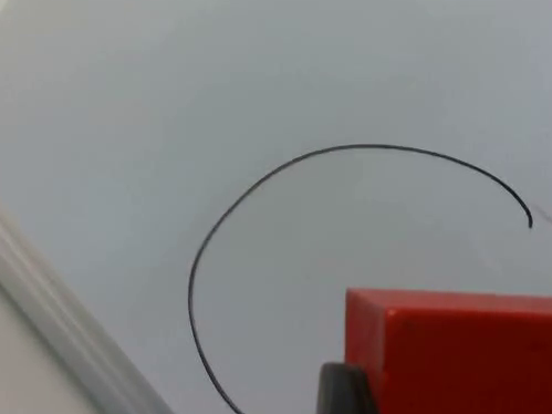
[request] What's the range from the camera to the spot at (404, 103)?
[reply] ~24.4 centimeters
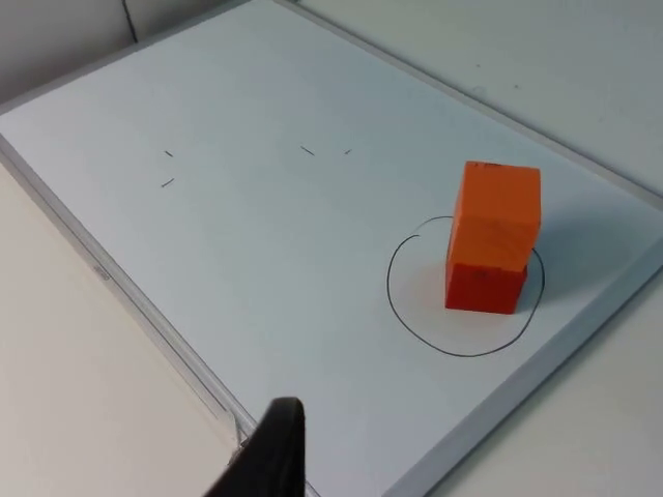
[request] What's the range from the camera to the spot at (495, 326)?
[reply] ~46.7 centimeters
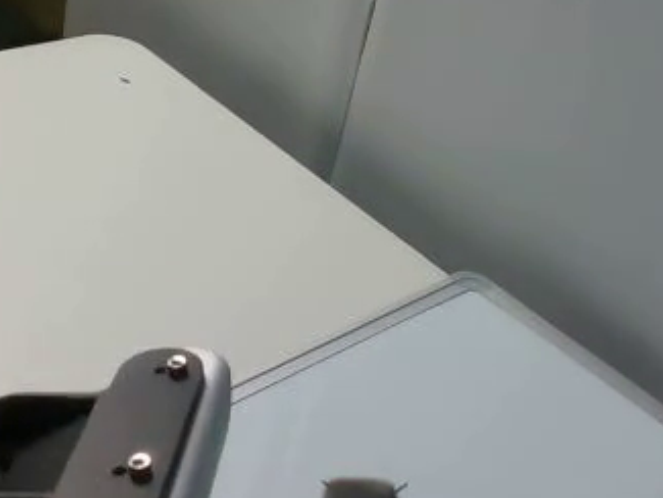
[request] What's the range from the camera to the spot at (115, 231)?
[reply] ~85.8 centimeters
